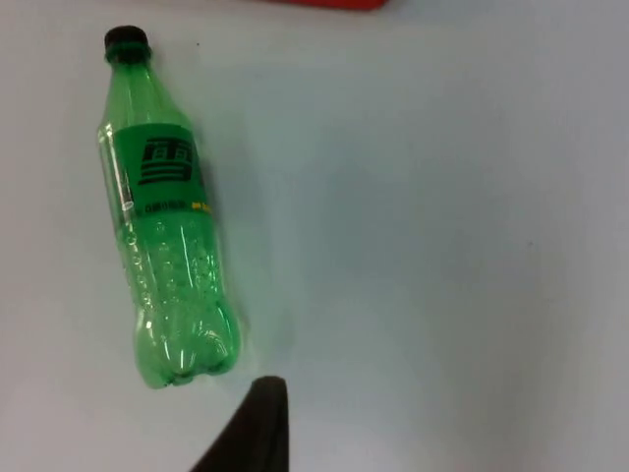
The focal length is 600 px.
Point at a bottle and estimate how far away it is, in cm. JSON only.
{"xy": [187, 338], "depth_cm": 35.3}
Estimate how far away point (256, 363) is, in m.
0.391
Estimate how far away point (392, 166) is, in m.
0.408
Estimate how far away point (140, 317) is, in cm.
36.3
